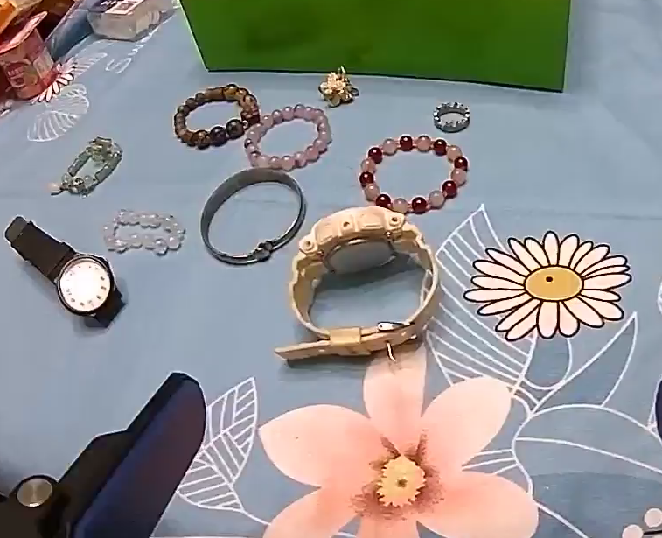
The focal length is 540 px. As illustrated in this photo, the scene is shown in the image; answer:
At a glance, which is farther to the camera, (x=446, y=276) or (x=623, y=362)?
(x=446, y=276)

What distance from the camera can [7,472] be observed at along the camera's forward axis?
0.23 meters

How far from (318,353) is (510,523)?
0.11 metres

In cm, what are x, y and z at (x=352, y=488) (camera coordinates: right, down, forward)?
(0.6, 8.5, 19.7)

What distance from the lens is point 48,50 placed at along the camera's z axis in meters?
0.49

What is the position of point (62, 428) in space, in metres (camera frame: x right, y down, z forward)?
(-0.139, 0.081, 0.241)

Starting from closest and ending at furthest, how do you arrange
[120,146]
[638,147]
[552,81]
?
[638,147] → [552,81] → [120,146]

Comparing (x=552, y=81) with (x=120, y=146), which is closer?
(x=552, y=81)

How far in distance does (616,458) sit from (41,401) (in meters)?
0.27

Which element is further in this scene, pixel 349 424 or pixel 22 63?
pixel 22 63

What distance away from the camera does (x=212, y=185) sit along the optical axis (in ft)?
1.04

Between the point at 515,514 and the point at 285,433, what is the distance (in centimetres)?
9.7

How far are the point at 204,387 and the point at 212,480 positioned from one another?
4.4 cm

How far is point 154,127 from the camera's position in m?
0.37

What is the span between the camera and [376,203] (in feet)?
0.90

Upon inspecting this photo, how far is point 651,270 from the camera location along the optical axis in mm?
217

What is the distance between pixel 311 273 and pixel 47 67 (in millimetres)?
407

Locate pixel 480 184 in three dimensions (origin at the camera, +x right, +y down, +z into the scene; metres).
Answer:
(0.078, -0.044, 0.271)

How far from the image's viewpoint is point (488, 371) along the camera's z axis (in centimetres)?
21.2

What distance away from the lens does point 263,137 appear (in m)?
0.33

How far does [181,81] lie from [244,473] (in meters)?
0.31

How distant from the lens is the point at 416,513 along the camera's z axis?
185mm

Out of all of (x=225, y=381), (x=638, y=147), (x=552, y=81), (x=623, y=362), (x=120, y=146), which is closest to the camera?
(x=623, y=362)
